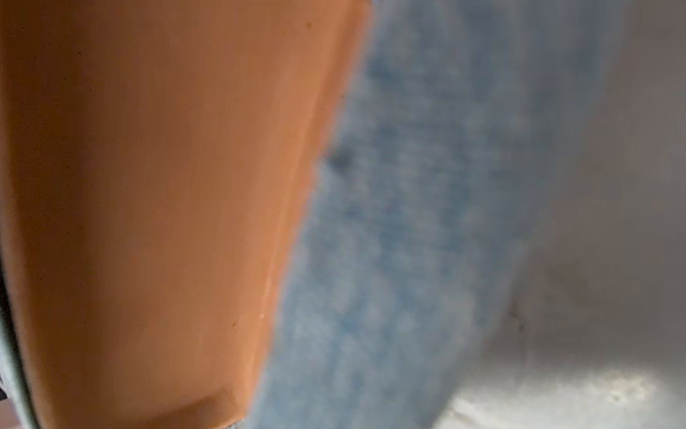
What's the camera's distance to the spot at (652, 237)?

It's 2.5 inches away.

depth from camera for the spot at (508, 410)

Depth: 3.6 inches.

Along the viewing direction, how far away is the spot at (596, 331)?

2.9 inches, roughly.

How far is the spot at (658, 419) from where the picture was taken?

2.9 inches.

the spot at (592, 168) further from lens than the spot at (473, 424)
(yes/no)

No

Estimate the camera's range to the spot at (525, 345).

It's 3.3 inches away.

